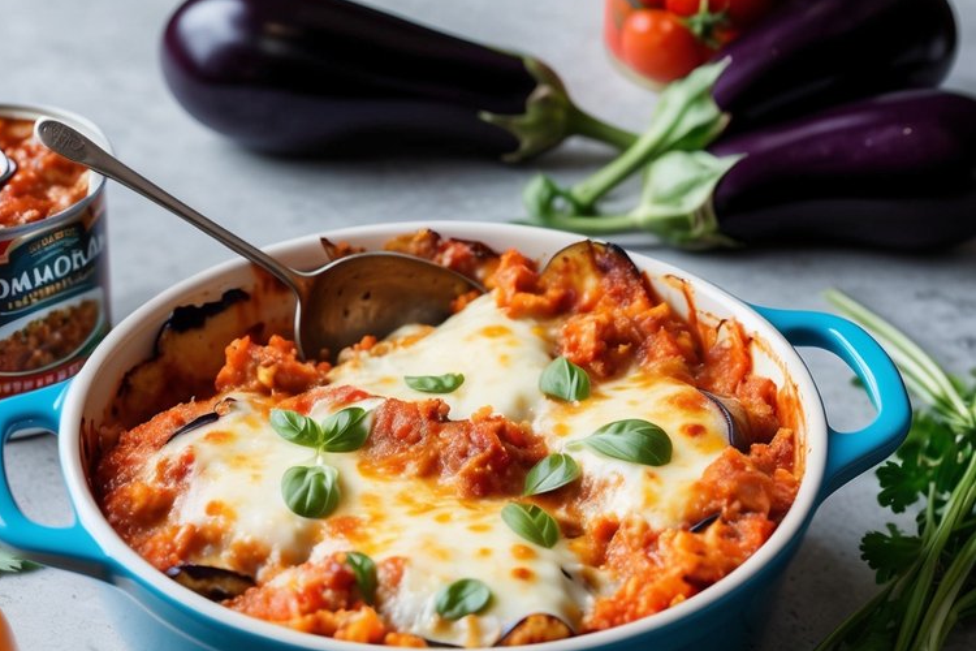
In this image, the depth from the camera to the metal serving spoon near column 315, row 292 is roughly 90.4 cm.
